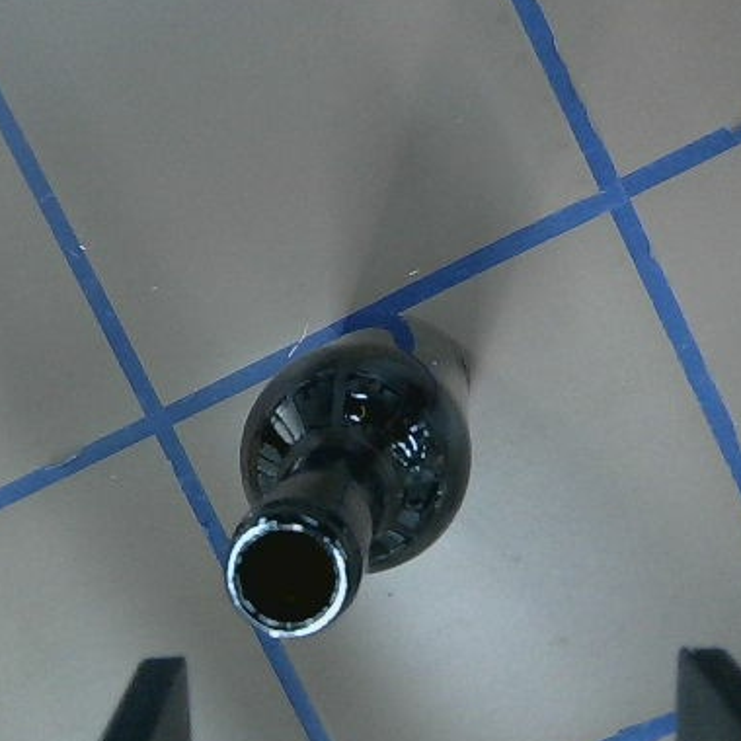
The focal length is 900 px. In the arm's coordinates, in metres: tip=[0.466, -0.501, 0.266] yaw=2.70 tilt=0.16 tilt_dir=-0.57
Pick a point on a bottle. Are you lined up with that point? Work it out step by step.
Bottle: pixel (353, 509)
Where the gripper would land: (461, 512)
Gap right in the image ≈ -0.021 m
Gap up in the image ≈ 0.020 m
Image right, in the arm's axes = (cos(yaw), sin(yaw)) = (cos(2.70), sin(2.70)) = (-0.904, 0.427)
Image up, in the arm's axes = (-sin(yaw), cos(yaw)) = (-0.427, -0.904)
Move = gap right × image right + gap up × image up = -0.021 × (-0.904, 0.427) + 0.020 × (-0.427, -0.904) = (0.010, -0.027) m
Goal = tip + move = (0.466, -0.501) + (0.010, -0.027) = (0.476, -0.528) m
Length of the move = √(0.010² + (-0.027)²) = 0.029 m
Lined up (within 0.02 m)? 0.029 ≥ 0.02, so no
